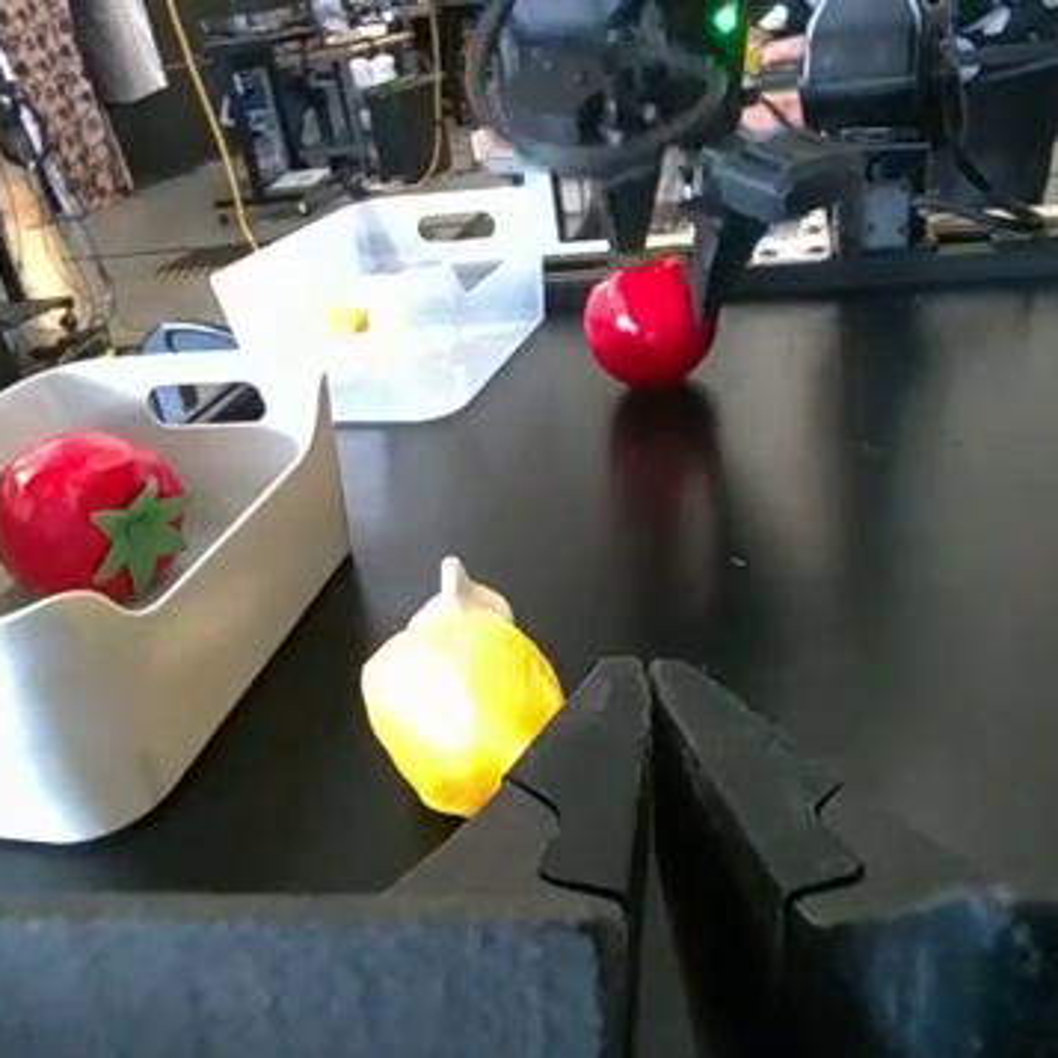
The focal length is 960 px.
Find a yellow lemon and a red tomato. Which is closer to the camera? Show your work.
Yellow lemon: at (463, 697), depth ≈ 24.5 cm
Red tomato: at (90, 493), depth ≈ 34.0 cm
Depths: 24.5 < 34.0
Closer: yellow lemon
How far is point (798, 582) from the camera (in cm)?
33.9
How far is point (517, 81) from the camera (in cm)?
37.9
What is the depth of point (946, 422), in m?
0.43
